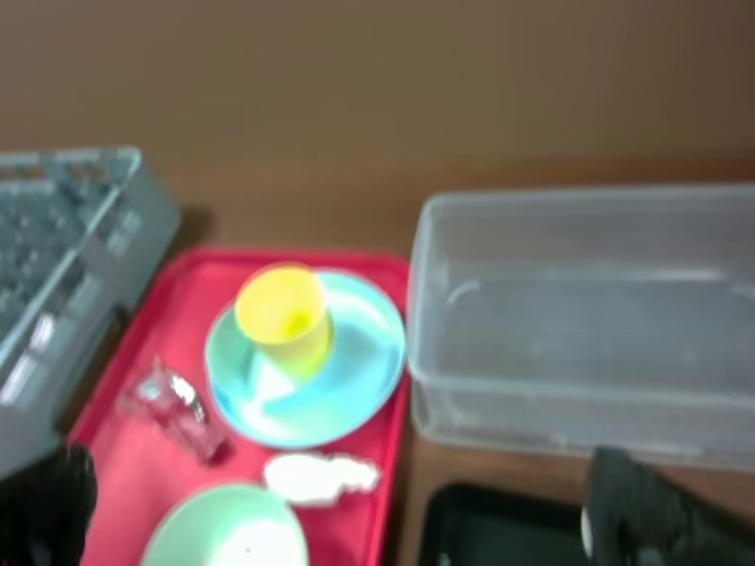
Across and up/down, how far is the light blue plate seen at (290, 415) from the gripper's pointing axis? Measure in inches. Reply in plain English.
To line the gripper up with the light blue plate seen at (290, 415) in its own frame, it should move 1.8 in to the left and 8.8 in down.
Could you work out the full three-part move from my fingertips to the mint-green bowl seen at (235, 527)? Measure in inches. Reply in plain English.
For the jaws to reach the mint-green bowl seen at (235, 527), they need to travel 3.2 in to the left, 10.3 in down and 8.0 in forward.
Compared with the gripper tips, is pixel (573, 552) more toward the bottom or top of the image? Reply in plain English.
Pixel (573, 552) is closer to the bottom edge than the gripper tips.
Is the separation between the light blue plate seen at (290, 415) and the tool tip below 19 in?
Yep
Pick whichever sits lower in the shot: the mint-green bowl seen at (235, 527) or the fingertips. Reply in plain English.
In the shot, the mint-green bowl seen at (235, 527) appears lower than the fingertips.
